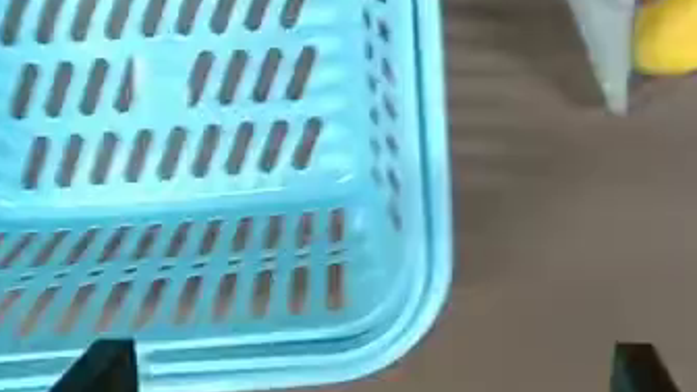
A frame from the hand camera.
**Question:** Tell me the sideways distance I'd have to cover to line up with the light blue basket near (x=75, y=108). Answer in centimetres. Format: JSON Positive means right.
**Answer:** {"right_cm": -22.0}

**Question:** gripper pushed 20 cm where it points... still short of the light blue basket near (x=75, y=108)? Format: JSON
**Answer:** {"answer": true}

